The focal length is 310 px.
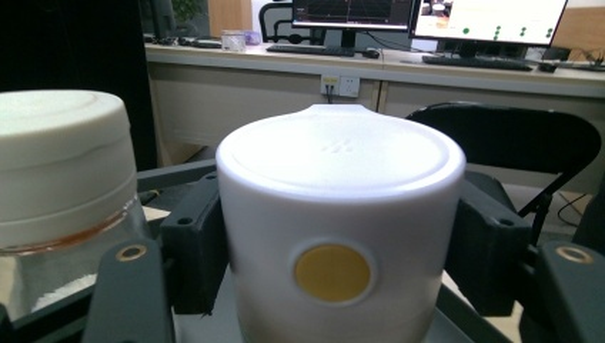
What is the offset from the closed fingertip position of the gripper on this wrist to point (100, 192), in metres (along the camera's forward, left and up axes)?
(0.009, 0.087, -0.002)

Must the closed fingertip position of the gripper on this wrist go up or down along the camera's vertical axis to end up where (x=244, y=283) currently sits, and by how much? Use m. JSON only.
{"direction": "down", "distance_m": 0.022}

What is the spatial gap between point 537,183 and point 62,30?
1.998 meters

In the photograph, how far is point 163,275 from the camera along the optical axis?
62 mm

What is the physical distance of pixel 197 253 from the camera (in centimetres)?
7.2

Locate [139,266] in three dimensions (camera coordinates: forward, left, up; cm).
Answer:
(6.4, 3.3, -2.0)

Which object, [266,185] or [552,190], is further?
[552,190]

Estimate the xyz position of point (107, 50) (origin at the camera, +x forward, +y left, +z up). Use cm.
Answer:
(125.7, 78.9, 49.2)

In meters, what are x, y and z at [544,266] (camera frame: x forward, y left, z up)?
(0.062, -0.049, -0.019)

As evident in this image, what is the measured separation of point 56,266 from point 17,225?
2.1cm

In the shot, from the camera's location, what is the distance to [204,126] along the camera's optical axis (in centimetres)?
171.4

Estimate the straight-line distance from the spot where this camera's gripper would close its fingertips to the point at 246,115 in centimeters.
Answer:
156.9

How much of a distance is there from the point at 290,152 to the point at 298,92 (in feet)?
4.831

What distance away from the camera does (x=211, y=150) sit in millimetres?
2229

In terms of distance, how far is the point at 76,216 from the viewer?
11.6 centimetres

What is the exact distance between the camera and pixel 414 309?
75 mm

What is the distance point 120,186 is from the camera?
0.423ft

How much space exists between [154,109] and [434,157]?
1906 millimetres

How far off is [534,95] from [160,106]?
5.886 ft

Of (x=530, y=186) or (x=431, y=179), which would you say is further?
(x=530, y=186)

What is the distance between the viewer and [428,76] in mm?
1318

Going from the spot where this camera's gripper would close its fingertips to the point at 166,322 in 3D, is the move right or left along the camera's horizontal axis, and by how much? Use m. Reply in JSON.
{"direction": "left", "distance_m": 0.031}

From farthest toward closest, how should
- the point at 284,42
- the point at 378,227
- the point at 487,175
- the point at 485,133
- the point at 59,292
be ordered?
the point at 284,42 → the point at 487,175 → the point at 485,133 → the point at 59,292 → the point at 378,227

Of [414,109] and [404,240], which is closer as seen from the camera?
[404,240]

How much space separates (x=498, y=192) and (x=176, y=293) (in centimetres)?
125.5

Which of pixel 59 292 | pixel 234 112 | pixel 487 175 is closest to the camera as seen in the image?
pixel 59 292

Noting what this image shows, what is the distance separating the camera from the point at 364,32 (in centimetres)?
163.5
